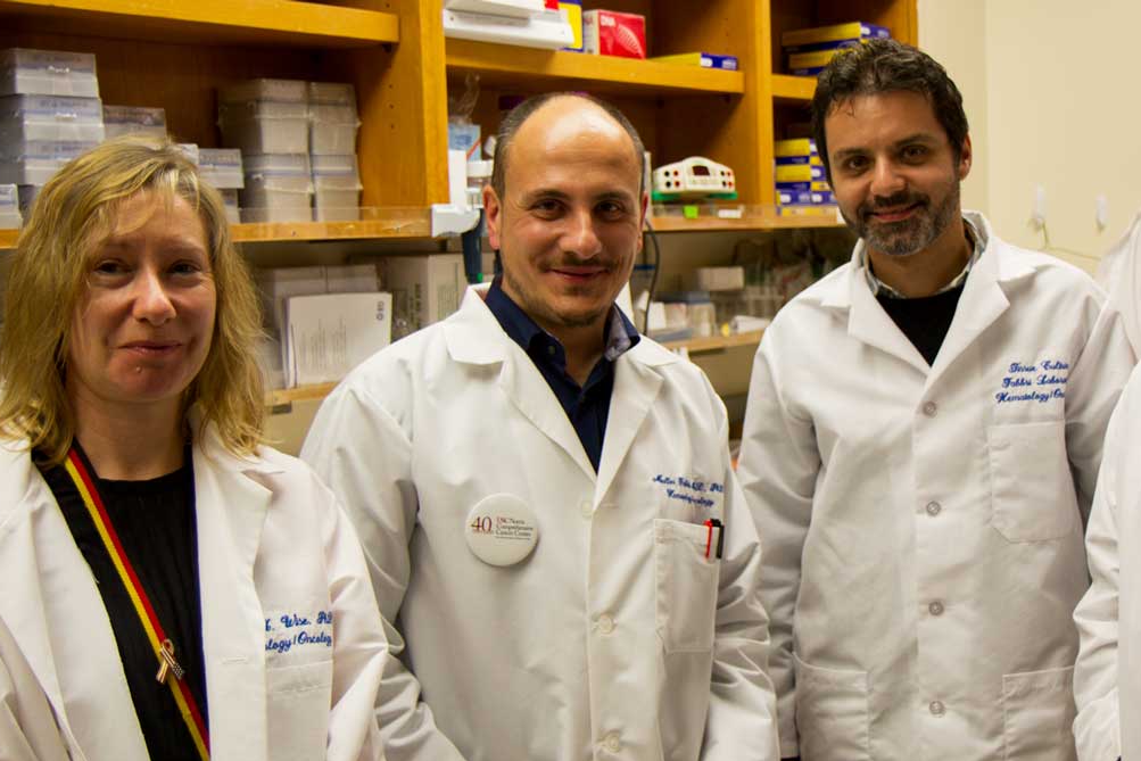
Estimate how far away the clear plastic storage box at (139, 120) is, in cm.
224.6
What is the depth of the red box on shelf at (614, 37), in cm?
303.5
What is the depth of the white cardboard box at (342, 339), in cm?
249.8
